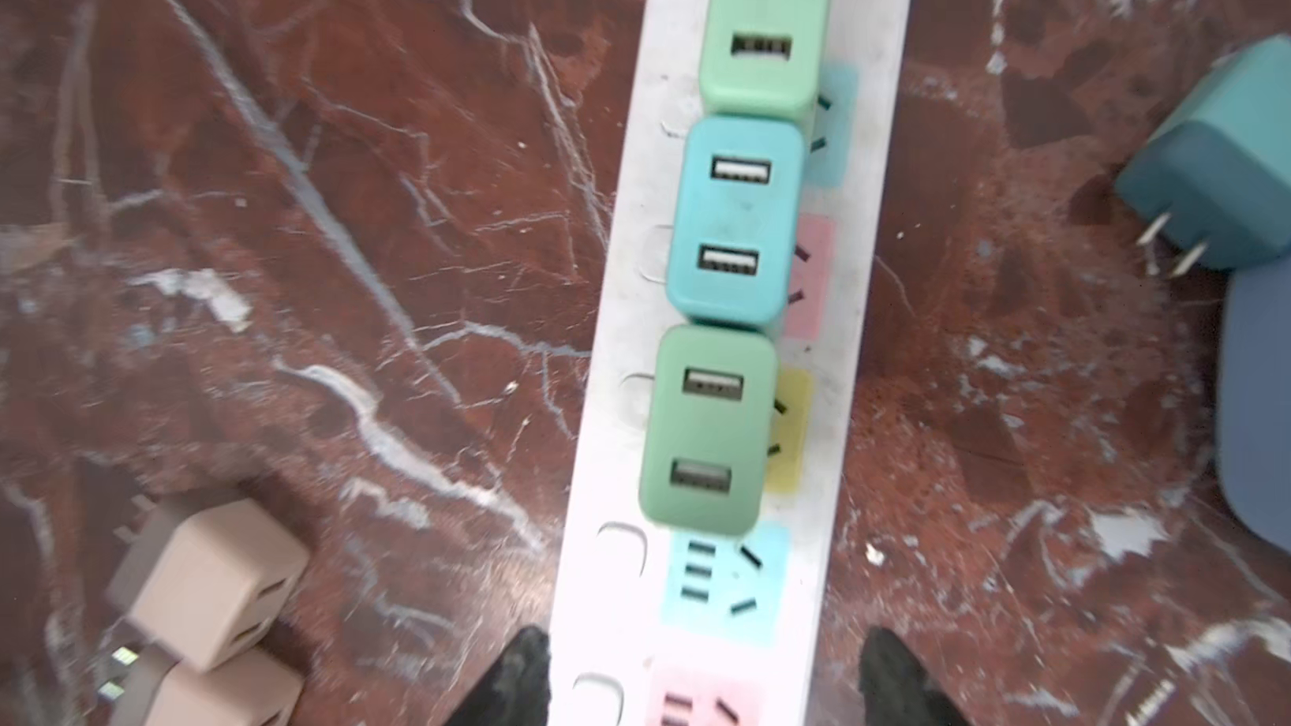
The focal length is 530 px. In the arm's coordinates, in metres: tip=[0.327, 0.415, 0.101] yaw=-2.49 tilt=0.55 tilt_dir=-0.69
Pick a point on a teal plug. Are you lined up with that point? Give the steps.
Teal plug: at (1247, 164)
Going straight down, the gripper lands at: (722, 548)
Gap right in the image ≈ 0.145 m
Gap up in the image ≈ 0.101 m
Image right, in the arm's axes = (cos(yaw), sin(yaw)) = (cos(-2.49), sin(-2.49)) = (-0.795, -0.606)
Image up, in the arm's axes = (-sin(yaw), cos(yaw)) = (0.606, -0.795)
Move = gap right * image right + gap up * image up = 0.145 * (-0.795, -0.606) + 0.101 * (0.606, -0.795) = (-0.054, -0.168) m
Target = tip + move = (0.327, 0.415) + (-0.054, -0.168) = (0.273, 0.247) m
Distance to move = sqrt((-0.054)^2 + (-0.168)^2) = 0.176 m
Lined up (within 0.02 m)? 0.176 >= 0.02, so no
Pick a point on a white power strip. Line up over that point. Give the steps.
White power strip: at (683, 622)
Going straight down, the gripper lands at: (722, 548)
Gap right in the image ≈ -0.012 m
Gap up in the image ≈ -0.020 m
Image right, in the arm's axes = (cos(yaw), sin(yaw)) = (cos(-2.49), sin(-2.49)) = (-0.795, -0.606)
Image up, in the arm's axes = (-sin(yaw), cos(yaw)) = (0.606, -0.795)
Move = gap right * image right + gap up * image up = -0.012 * (-0.795, -0.606) + (-0.020) * (0.606, -0.795) = (-0.003, 0.023) m
Target = tip + move = (0.327, 0.415) + (-0.003, 0.023) = (0.324, 0.438) m
Distance to move = sqrt((-0.003)^2 + 0.023^2) = 0.023 m
Lined up before moving (within 0.02 m)? 0.023 >= 0.02, so no
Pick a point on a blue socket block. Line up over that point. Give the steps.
Blue socket block: at (746, 155)
Going straight down, the gripper lands at: (722, 548)
Gap right in the image ≈ 0.010 m
Gap up in the image ≈ 0.089 m
Image right, in the arm's axes = (cos(yaw), sin(yaw)) = (cos(-2.49), sin(-2.49)) = (-0.795, -0.606)
Image up, in the arm's axes = (-sin(yaw), cos(yaw)) = (0.606, -0.795)
Move = gap right * image right + gap up * image up = 0.010 * (-0.795, -0.606) + 0.089 * (0.606, -0.795) = (0.046, -0.077) m
Target = tip + move = (0.327, 0.415) + (0.046, -0.077) = (0.373, 0.338) m
Distance to move = sqrt(0.046^2 + (-0.077)^2) = 0.090 m
Lined up before moving (within 0.02 m)? 0.090 >= 0.02, so no
